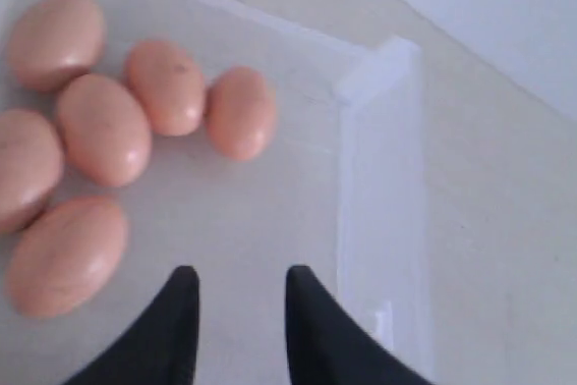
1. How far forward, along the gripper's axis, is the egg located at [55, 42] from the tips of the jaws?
For the fingertips to be even with the egg located at [55, 42], the arm must advance 15.4 centimetres.
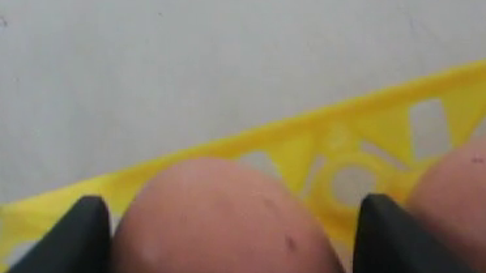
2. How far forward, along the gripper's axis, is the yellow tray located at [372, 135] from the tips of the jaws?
For the fingertips to be even with the yellow tray located at [372, 135], the arm must advance 6.9 centimetres.
